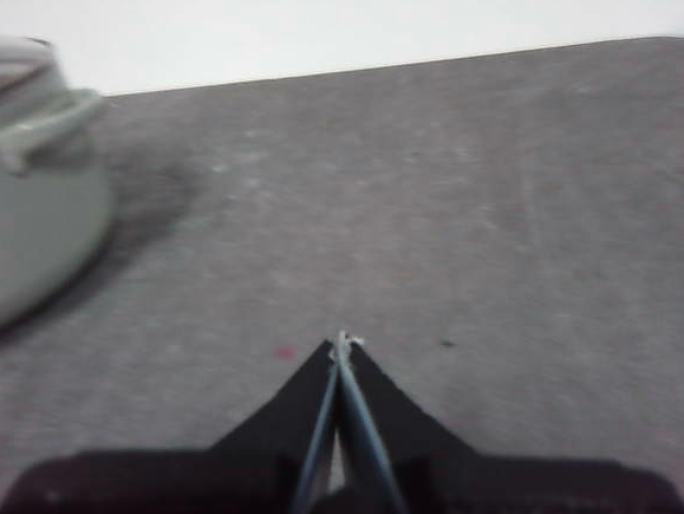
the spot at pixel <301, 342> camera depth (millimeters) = 305
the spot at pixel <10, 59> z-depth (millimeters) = 381
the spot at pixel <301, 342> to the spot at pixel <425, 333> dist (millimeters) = 71
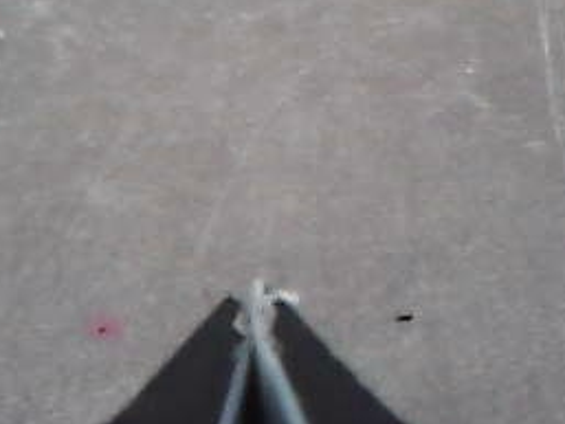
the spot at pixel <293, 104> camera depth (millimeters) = 390
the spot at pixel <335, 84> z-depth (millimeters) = 401
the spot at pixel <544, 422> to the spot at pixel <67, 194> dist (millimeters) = 178
